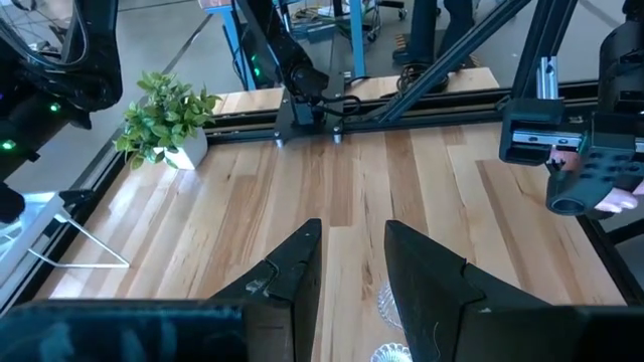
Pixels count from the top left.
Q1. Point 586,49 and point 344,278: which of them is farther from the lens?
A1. point 586,49

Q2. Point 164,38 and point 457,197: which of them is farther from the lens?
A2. point 164,38

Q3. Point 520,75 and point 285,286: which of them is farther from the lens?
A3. point 520,75

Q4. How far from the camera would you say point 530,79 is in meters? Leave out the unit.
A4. 0.505

